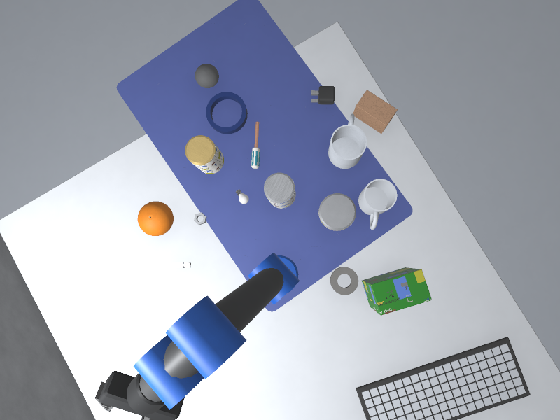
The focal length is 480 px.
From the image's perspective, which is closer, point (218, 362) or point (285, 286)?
point (218, 362)

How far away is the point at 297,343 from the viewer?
1.11m

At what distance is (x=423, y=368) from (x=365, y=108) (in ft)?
1.95

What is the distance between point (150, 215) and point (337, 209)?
42.1 cm

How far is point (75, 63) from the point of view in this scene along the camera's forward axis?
214.2 cm

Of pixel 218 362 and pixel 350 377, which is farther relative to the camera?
pixel 350 377

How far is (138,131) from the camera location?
6.878 feet

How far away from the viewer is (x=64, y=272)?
3.779 ft

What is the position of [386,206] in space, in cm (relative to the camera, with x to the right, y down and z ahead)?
(24.7, -0.7, 112.2)

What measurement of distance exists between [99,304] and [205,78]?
1.928ft

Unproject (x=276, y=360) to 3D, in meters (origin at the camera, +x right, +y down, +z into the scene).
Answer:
(-0.009, 0.345, 1.106)

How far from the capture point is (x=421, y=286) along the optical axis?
945 mm

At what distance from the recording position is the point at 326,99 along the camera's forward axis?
112.5 centimetres

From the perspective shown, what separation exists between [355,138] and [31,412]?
88.1 centimetres

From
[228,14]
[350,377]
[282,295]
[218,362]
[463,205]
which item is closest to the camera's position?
[218,362]

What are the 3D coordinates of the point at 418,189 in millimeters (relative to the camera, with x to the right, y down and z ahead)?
(323, -48, 1126)

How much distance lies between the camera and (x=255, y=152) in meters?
1.14

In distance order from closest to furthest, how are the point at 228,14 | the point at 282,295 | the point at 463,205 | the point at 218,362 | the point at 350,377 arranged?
1. the point at 218,362
2. the point at 282,295
3. the point at 350,377
4. the point at 228,14
5. the point at 463,205

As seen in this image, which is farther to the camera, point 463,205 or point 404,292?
point 463,205

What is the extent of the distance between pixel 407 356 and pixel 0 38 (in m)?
2.19

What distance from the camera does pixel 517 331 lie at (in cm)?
108.4

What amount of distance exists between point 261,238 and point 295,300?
164 mm

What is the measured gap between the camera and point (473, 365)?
1.07 m
